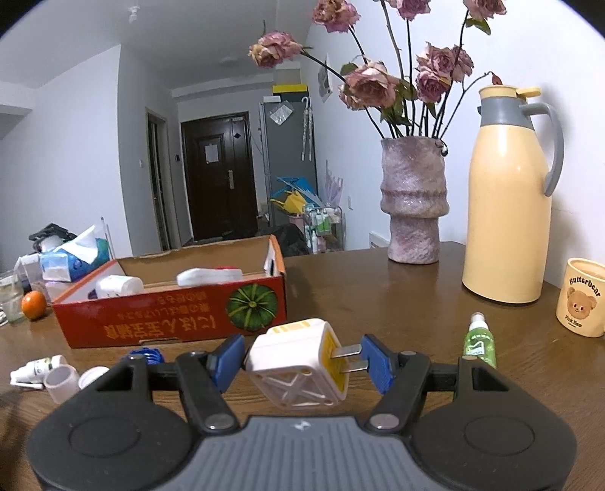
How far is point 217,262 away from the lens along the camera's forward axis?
1.661ft

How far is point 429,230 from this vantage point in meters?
0.48

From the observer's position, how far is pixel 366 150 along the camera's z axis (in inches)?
54.57

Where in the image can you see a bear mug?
[584, 298]

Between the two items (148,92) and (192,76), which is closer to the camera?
(148,92)

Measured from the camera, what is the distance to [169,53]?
2.33 meters

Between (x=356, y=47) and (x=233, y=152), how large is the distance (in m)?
3.48

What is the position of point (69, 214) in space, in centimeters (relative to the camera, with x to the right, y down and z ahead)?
(-244.8, -60.8, 213.2)

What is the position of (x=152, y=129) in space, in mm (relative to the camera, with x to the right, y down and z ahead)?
(-2042, -1943, 3063)

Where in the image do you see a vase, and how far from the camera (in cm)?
(414, 199), 45.6 cm

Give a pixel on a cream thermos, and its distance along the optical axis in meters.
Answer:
(510,204), 0.284 meters

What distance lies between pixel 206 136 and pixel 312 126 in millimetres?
2293

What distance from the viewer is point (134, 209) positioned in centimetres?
253.2

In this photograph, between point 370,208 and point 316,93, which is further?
point 316,93

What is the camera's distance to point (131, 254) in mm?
2421

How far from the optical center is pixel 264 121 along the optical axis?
2.64 m

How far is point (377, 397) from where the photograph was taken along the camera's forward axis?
209 millimetres

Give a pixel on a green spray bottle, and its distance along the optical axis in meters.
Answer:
(478, 340), 0.212 meters

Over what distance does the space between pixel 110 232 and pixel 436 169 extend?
285.6cm

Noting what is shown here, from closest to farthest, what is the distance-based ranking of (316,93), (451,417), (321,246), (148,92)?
(451,417), (321,246), (316,93), (148,92)

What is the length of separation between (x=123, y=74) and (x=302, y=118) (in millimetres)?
2057
